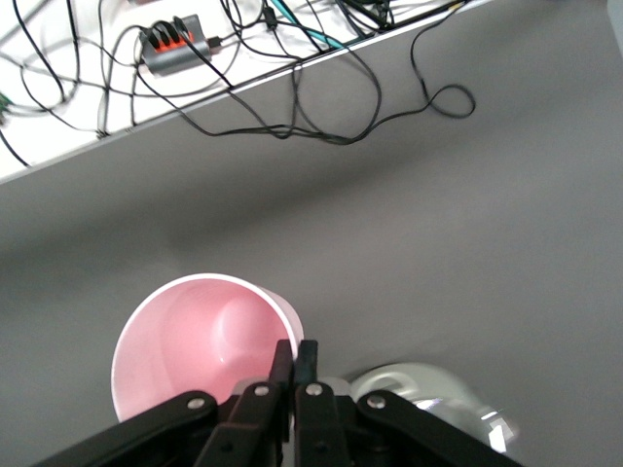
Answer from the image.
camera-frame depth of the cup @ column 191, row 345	0.196 m
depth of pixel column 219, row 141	0.574 m
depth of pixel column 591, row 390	0.600 m
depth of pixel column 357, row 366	0.586 m
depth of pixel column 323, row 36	0.569 m
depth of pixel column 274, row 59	0.571 m
